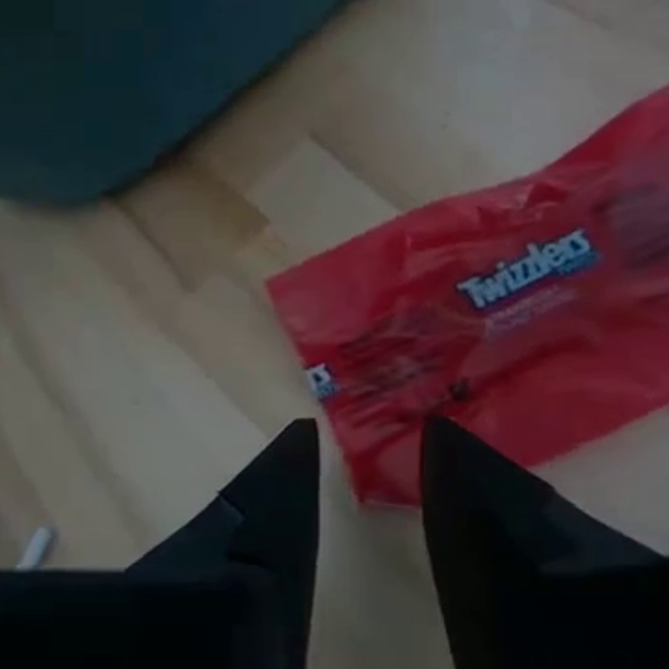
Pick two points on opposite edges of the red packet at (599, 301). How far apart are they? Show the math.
True size ~ 5.5 cm
Endpoints: (539, 171), (651, 412)
Size in pixels = sqrt((651 - 539)**2 + (412 - 171)**2) = 266 px
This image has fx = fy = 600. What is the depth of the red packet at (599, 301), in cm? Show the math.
Distance = focal length * true size / size in pixels = 600 * 5.5 / 266 = 12.4 cm
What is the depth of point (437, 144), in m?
0.14
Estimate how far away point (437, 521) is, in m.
0.09
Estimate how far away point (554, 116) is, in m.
0.14
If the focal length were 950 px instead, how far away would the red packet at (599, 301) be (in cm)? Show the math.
Distance = focal length * true size / size in pixels = 950 * 5.5 / 266 = 19.6 cm
